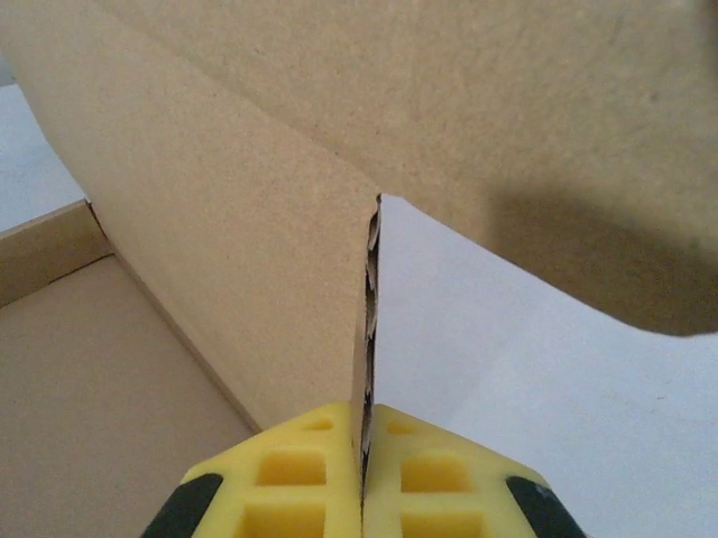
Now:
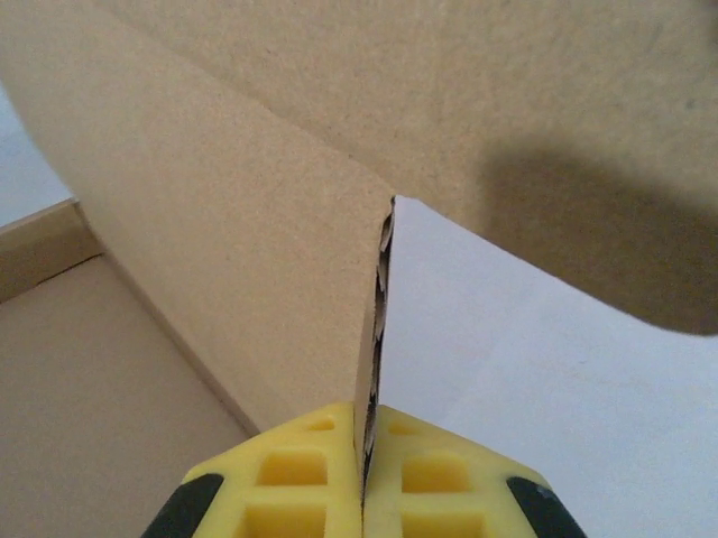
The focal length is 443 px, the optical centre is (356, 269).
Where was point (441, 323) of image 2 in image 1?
[503, 347]
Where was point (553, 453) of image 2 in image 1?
[630, 491]
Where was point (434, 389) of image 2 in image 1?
[500, 416]
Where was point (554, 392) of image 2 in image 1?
[626, 425]
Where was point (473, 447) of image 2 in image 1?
on the gripper
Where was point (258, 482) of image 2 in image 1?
on the gripper
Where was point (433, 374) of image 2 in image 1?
[498, 401]
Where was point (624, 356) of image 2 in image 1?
[699, 391]
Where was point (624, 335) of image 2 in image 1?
[697, 368]
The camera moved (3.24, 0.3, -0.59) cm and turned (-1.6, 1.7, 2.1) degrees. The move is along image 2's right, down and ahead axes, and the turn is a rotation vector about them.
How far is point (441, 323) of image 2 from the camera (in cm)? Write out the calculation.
In image 1: (503, 347)
Lens distortion: small
Without the rotation = (503, 347) rotated by (1.6, -1.7, -2.1) degrees = (490, 329)
Disparity in x = 490 - 441 = 49 px
Pixels from centre = 490 - 356 = 134 px
Depth = (focal length · move right - pixels from centre · move ahead) / disparity = (443 · 3.24 - 134 · (-0.59)) / 49 = (1435.32 - (-79.06)) / 49 = 1514.38 / 49 = 30.9 cm
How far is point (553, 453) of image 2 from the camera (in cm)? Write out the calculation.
In image 1: (630, 491)
Lens distortion: small
Without the rotation = (630, 491) rotated by (1.6, -1.7, -2.1) degrees = (616, 462)
Disparity in x = 616 - 553 = 63 px
Pixels from centre = 616 - 356 = 260 px
Depth = (focal length · move right - pixels from centre · move ahead) / disparity = (443 · 3.24 - 260 · (-0.59)) / 63 = (1435.32 - (-153.4)) / 63 = 1588.72 / 63 = 25.2 cm
